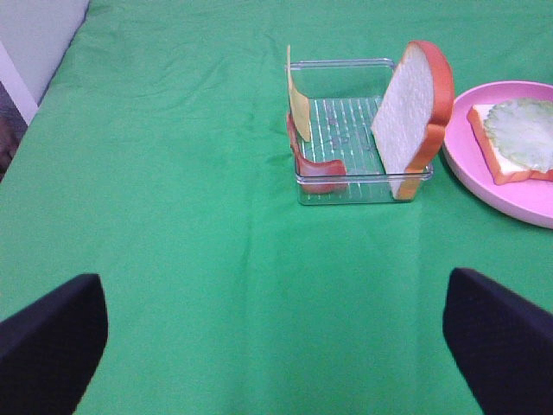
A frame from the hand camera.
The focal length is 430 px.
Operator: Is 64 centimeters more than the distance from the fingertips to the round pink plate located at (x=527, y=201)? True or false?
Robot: true
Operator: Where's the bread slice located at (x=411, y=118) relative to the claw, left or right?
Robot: right
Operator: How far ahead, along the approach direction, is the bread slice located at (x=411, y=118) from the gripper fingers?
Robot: 0.299 meters
